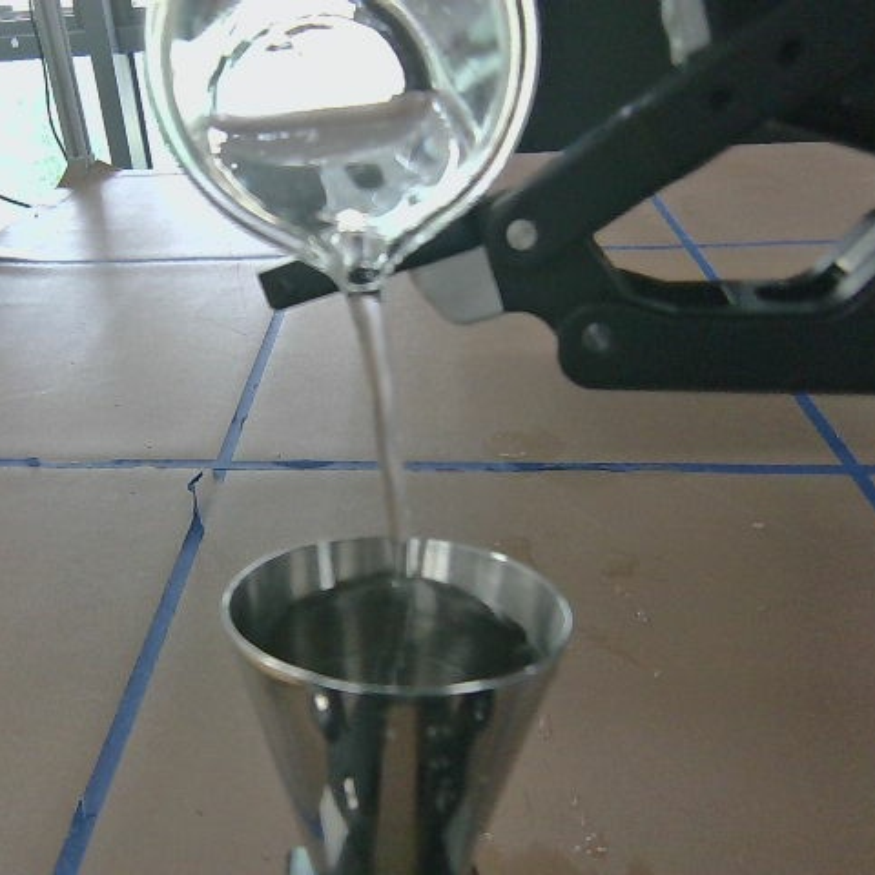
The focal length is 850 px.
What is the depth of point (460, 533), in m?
0.495
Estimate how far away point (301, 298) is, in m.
0.153
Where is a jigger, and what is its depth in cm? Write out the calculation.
Pixel: (394, 770)
Edges: (256, 706), (536, 706)
Apparent span = 536 − 256 = 280 px
True span ≈ 4.9 cm
Distance = focal length × true span ÷ apparent span = 850 × 4.9 ÷ 280 = 14.9 cm
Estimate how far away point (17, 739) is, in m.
0.390
